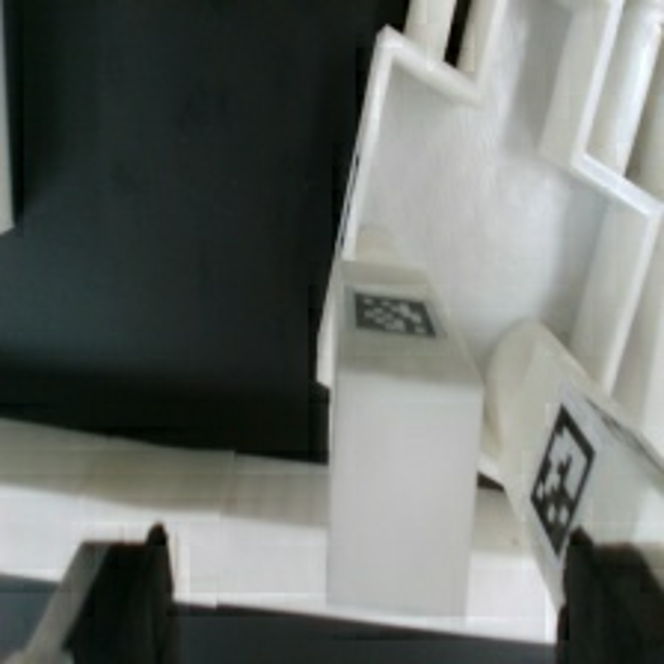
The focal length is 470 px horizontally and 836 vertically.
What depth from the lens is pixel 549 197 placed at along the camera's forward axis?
18.5cm

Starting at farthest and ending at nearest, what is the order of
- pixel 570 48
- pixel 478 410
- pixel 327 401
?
pixel 327 401
pixel 570 48
pixel 478 410

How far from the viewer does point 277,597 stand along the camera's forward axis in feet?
0.576

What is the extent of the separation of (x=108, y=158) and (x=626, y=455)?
181 millimetres

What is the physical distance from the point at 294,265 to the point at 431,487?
0.341 feet

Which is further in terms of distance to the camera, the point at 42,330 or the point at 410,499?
the point at 42,330

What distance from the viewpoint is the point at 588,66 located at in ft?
0.511

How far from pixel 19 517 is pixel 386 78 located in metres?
0.156

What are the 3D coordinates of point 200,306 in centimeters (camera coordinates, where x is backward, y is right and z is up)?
(-19.0, -5.5, 0.5)

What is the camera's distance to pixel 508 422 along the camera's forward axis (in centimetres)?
17.2

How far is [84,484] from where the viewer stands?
0.569ft

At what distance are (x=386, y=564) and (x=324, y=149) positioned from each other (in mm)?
107

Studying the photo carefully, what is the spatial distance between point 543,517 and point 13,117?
0.666ft

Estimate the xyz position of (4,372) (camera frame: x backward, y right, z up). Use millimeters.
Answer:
(-192, -136, -10)

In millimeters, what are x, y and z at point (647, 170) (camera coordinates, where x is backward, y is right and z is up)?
(-171, 113, 32)

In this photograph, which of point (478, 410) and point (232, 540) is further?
point (232, 540)

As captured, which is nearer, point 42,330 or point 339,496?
point 339,496

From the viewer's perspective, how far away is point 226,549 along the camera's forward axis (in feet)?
0.564

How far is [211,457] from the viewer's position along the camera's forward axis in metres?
0.195

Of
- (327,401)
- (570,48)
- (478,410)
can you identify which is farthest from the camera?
(327,401)

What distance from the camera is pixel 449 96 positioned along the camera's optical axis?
0.161 meters

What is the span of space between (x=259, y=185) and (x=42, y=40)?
84mm

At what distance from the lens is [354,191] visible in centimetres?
15.7
